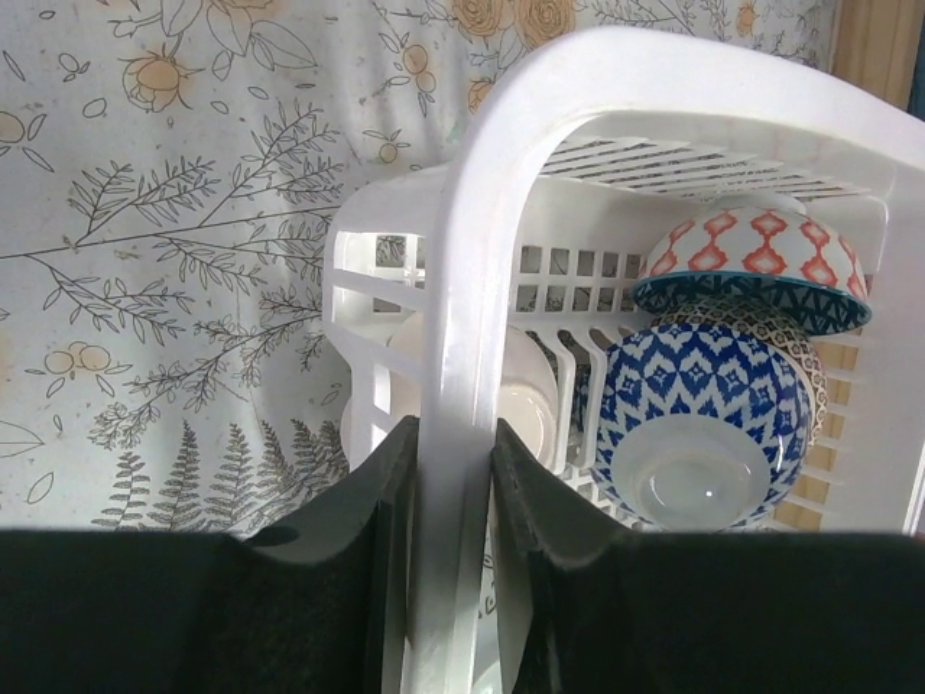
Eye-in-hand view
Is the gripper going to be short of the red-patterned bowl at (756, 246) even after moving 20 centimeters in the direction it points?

Nope

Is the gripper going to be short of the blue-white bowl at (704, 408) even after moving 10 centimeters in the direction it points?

Nope

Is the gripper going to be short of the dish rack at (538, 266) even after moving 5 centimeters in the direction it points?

Yep

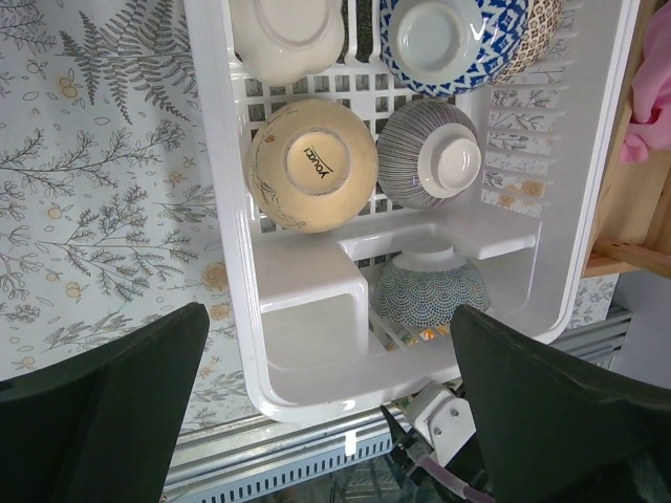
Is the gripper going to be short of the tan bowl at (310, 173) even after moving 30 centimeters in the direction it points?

Nope

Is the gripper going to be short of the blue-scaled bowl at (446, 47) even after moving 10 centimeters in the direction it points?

Yep

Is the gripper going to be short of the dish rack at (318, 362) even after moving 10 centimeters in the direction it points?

Nope

